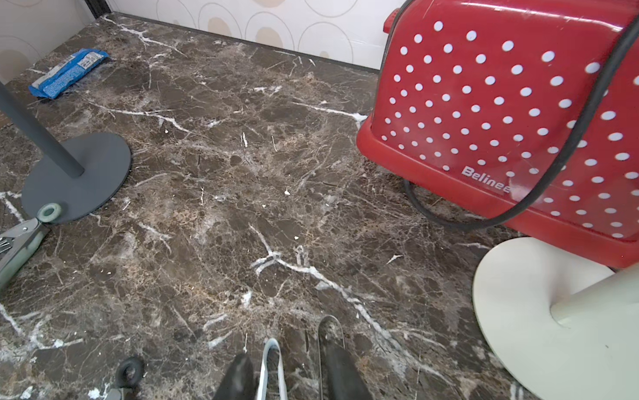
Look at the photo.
lens-to-spot at pixel [449, 349] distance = 0.262 m
the spot at pixel [371, 197] observed depth = 0.342 m
measured depth of the spot at pixel [255, 210] = 0.333 m
the spot at pixel [303, 283] depth value = 0.289 m
spatial distance the spot at pixel [558, 371] to the spot at pixel [449, 349] = 0.080 m
the spot at pixel [255, 210] → the spot at pixel [391, 220] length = 0.151 m
real distance the spot at pixel [371, 197] to the spot at pixel [90, 303] = 0.315 m
the spot at pixel [558, 371] depth from viewpoint = 0.253 m
